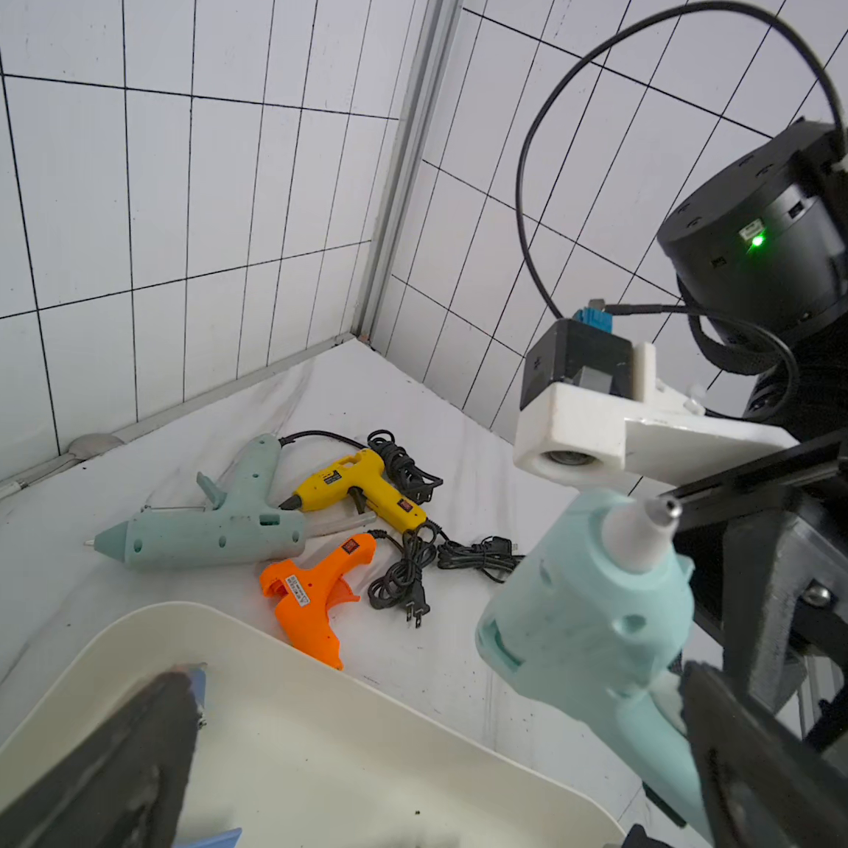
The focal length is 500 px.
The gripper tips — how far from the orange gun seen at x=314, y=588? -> 34.8 centimeters.
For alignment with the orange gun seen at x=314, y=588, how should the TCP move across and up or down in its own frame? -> Left by 8.9 centimeters, down by 23.0 centimeters.
